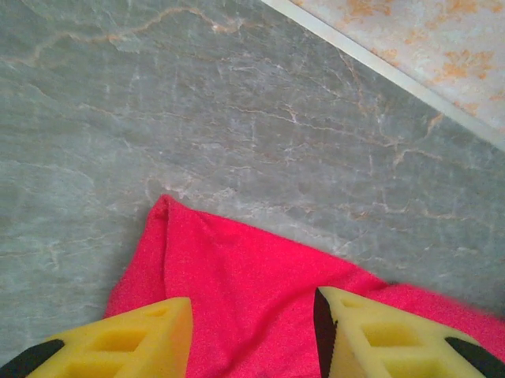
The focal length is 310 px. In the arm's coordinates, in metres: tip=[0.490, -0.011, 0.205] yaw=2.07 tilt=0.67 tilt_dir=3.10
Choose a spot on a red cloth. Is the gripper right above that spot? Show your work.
Red cloth: at (249, 279)
Going straight down, the gripper lands at: (176, 254)
Offset right in the picture ~ 0.068 m
Offset up in the picture ~ -0.027 m
Picture right, in the arm's axes = (cos(yaw), sin(yaw)) = (cos(2.07), sin(2.07)) = (-0.479, 0.878)
Picture up, in the arm's axes = (-sin(yaw), cos(yaw)) = (-0.878, -0.479)
Move = offset right * picture right + offset up * picture up = 0.068 * (-0.479, 0.878) + (-0.027) * (-0.878, -0.479) = (-0.009, 0.073) m
Goal = tip + move = (0.490, -0.011) + (-0.009, 0.073) = (0.481, 0.062) m
Distance to move = sqrt((-0.009)**2 + 0.073**2) = 0.074 m
Lined up (within 0.02 m)? 0.074 >= 0.02, so no
